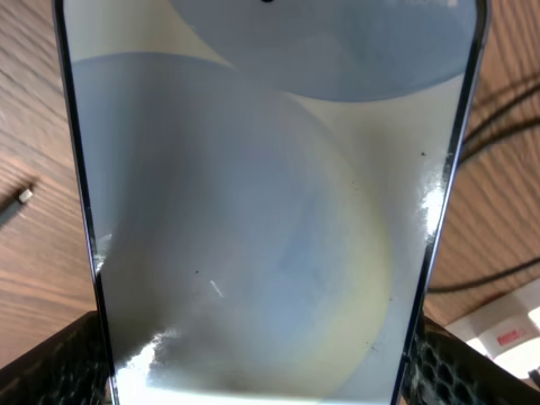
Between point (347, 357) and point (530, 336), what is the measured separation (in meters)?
0.319

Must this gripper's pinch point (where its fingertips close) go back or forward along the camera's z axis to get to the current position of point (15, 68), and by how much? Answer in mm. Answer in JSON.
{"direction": "forward", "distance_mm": 52}

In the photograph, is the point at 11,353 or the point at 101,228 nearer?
the point at 101,228

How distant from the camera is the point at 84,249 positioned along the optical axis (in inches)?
8.67

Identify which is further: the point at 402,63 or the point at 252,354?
the point at 252,354

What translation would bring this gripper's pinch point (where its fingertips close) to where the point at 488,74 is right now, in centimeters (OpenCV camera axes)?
(11.6, -10.0, 9.4)

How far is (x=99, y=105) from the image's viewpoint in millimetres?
68

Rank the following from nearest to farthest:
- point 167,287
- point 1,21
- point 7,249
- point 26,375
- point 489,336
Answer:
point 26,375
point 167,287
point 1,21
point 7,249
point 489,336

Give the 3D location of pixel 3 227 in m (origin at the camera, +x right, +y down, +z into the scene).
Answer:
(-0.148, 0.014, 0.199)

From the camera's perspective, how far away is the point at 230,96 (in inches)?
2.63

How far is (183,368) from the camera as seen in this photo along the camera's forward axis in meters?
0.090

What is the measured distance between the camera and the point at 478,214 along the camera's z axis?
26.5 centimetres

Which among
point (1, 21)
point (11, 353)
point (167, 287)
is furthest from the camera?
point (11, 353)

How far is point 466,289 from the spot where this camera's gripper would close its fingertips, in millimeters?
303

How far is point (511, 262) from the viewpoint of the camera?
31.8 centimetres

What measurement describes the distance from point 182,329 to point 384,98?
67 millimetres

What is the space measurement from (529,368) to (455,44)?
1.236 feet

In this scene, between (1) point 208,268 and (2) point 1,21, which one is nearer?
(1) point 208,268

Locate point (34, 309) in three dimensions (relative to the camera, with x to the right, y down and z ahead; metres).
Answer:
(-0.165, 0.075, 0.250)

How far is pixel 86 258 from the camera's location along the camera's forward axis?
226 mm

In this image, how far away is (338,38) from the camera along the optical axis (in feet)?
0.208

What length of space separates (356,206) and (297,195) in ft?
0.040

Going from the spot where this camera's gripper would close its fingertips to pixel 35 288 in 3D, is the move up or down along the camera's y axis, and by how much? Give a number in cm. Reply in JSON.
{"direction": "down", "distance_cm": 2.3}

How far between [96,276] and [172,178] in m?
0.030

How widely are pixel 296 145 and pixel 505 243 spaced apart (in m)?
0.296

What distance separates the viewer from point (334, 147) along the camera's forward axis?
0.070m

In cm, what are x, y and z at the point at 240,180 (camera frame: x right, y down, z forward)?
(-0.6, -0.4, 7.3)
